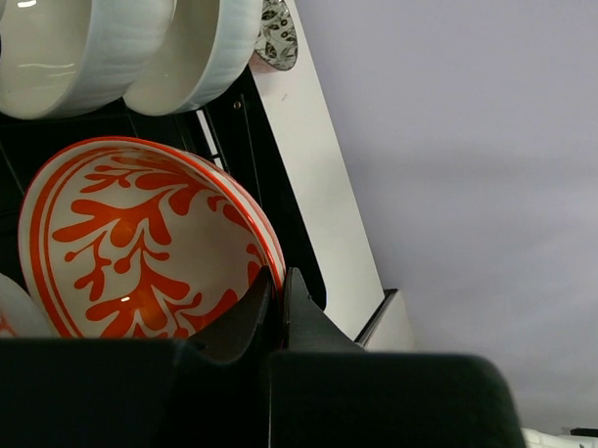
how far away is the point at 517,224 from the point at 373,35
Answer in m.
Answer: Somewhere around 0.356 metres.
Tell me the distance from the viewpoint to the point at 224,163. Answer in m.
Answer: I'd estimate 0.285 metres.
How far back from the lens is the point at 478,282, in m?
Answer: It's roughly 0.613 metres from the lens.
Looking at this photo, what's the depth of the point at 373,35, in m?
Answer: Roughly 0.583 metres from the viewpoint.
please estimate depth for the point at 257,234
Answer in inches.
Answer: Close to 5.0 inches.
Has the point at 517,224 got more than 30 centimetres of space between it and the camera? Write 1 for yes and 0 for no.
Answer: 1
